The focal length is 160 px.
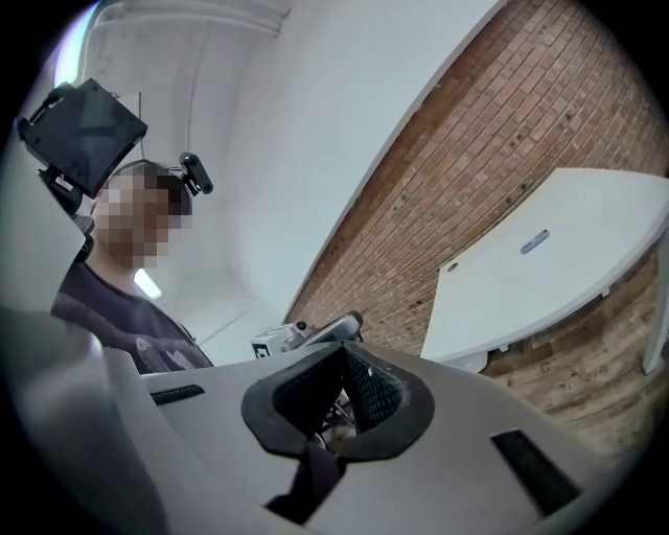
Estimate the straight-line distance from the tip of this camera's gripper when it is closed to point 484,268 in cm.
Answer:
63.0

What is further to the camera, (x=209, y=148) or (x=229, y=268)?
(x=229, y=268)

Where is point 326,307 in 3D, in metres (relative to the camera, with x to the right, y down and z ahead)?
(-0.133, 0.472, 1.720)

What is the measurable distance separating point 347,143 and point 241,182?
1.25 m

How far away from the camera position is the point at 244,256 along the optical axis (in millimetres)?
2113

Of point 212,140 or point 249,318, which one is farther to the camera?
point 249,318

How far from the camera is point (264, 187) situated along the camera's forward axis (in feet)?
3.96

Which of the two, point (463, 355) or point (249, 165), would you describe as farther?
point (249, 165)

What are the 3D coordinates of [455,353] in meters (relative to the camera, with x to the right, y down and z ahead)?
(0.292, 0.222, 0.313)

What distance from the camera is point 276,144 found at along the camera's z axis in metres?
0.94

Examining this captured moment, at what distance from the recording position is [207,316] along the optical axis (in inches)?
94.89

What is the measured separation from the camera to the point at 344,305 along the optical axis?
152.5cm

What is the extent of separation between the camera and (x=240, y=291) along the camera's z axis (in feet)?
9.39

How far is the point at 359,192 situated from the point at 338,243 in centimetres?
44.9

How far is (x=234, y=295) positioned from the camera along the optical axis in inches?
109.62

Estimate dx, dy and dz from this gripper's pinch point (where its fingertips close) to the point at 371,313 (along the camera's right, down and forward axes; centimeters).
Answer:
(30.1, 38.1, 125.2)

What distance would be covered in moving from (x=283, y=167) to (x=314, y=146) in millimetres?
315

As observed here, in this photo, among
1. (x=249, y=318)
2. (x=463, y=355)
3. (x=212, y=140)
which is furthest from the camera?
(x=249, y=318)

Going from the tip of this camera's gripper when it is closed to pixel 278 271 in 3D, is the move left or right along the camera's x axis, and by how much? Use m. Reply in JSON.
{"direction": "left", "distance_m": 0.657}

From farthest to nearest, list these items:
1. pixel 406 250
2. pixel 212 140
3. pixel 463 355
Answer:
pixel 212 140, pixel 406 250, pixel 463 355

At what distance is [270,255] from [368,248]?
1105 mm

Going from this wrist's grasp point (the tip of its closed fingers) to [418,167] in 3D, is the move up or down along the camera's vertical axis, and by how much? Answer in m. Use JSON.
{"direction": "up", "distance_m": 0.551}

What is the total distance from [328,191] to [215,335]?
3.10 m

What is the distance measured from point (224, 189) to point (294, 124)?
4.710 feet

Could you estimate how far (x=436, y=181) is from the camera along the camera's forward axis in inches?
26.08

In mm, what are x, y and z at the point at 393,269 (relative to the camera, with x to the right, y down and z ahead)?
(372, 25, 1037)

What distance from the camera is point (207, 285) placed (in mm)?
2657
